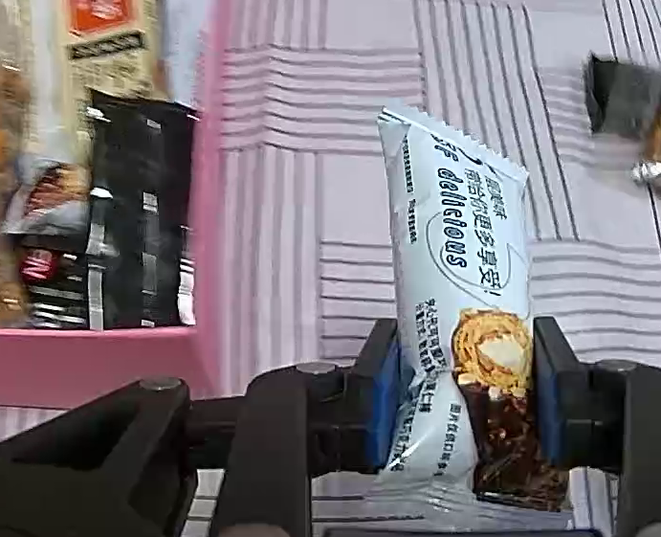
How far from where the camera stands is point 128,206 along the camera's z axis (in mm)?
306

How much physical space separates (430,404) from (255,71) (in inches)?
12.29

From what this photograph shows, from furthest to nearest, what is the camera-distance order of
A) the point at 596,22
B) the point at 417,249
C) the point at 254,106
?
the point at 596,22 → the point at 254,106 → the point at 417,249

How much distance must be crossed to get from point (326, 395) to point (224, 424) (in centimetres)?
1.8

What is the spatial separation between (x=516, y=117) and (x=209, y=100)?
0.208m

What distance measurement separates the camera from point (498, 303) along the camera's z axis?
140 millimetres

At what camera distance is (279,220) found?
36.3 cm

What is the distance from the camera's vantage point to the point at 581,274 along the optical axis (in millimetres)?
361

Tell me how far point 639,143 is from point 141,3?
11.97 inches

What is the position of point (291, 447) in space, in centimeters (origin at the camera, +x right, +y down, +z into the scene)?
(-0.5, 2.2, 8.7)

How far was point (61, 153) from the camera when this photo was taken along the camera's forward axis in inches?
12.63

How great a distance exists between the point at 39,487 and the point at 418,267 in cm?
9.2

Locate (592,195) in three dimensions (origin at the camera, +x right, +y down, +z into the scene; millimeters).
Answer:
(146, -39, 382)

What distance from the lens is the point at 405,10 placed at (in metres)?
0.431

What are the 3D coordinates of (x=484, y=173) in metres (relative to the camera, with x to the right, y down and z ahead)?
(0.035, -0.022, 0.162)

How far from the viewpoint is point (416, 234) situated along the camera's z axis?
0.148 meters

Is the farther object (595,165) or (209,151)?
(595,165)

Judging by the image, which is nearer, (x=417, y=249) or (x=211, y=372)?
(x=417, y=249)

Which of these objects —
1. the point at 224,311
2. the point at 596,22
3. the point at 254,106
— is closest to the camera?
the point at 224,311

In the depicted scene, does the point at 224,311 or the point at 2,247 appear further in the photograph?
the point at 224,311

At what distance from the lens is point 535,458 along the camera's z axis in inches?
4.83

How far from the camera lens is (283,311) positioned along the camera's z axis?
343 millimetres

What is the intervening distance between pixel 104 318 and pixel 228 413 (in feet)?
0.685
